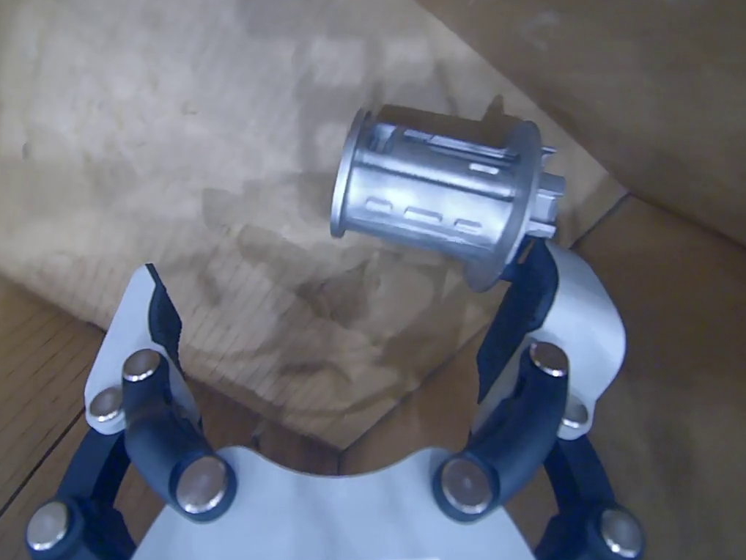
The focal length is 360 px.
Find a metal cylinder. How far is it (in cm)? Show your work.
Pixel: (437, 195)
Endpoints: (345, 140), (555, 220)
Size in the image = sqrt((555 - 345)^2 + (220 - 140)^2) = 225 px
True size ≈ 7.2 cm
Depth = focal length * true size / size in the image = 360 * 7.2 / 225 = 11.5 cm
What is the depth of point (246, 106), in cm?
14.2
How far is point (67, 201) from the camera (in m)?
0.163
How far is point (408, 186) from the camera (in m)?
0.111
